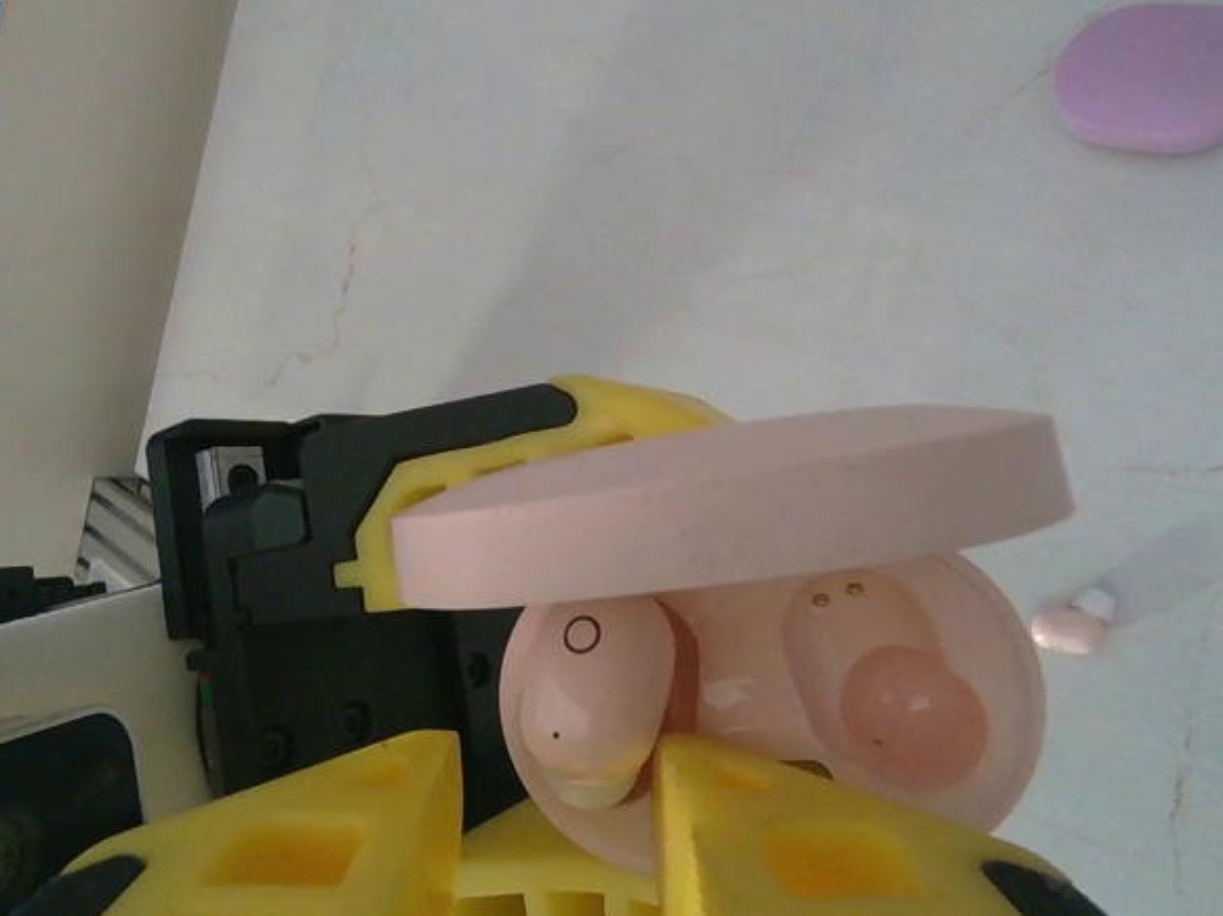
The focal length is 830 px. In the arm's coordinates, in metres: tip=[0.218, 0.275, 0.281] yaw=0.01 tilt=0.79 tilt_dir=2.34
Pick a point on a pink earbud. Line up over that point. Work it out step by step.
Pink earbud: pixel (586, 717)
Going straight down, the gripper lands at: (557, 769)
Gap right in the image ≈ 0.007 m
Gap up in the image ≈ 0.008 m
Image right, in the arm's axes = (cos(yaw), sin(yaw)) = (cos(0.01), sin(0.01)) = (1.000, 0.010)
Image up, in the arm's axes = (-sin(yaw), cos(yaw)) = (-0.010, 1.000)
Move = gap right × image right + gap up × image up = 0.007 × (1.000, 0.010) + 0.008 × (-0.010, 1.000) = (0.007, 0.008) m
New position = tip + move = (0.218, 0.275) + (0.007, 0.008) = (0.225, 0.283) m
Distance to move = √(0.007² + 0.008²) = 0.011 m
Lined up before moving (within 0.02 m)? 0.011 < 0.02, so yes
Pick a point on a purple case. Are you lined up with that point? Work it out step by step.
Purple case: pixel (1139, 78)
Going straight down, the gripper lands at: (557, 769)
Gap right in the image ≈ 0.064 m
Gap up in the image ≈ 0.174 m
Image right, in the arm's axes = (cos(yaw), sin(yaw)) = (cos(0.01), sin(0.01)) = (1.000, 0.010)
Image up, in the arm's axes = (-sin(yaw), cos(yaw)) = (-0.010, 1.000)
Move = gap right × image right + gap up × image up = 0.064 × (1.000, 0.010) + 0.174 × (-0.010, 1.000) = (0.062, 0.175) m
New position = tip + move = (0.218, 0.275) + (0.062, 0.175) = (0.280, 0.450) m
Distance to move = √(0.062² + 0.175²) = 0.186 m
Lined up (within 0.02 m)? 0.186 ≥ 0.02, so no
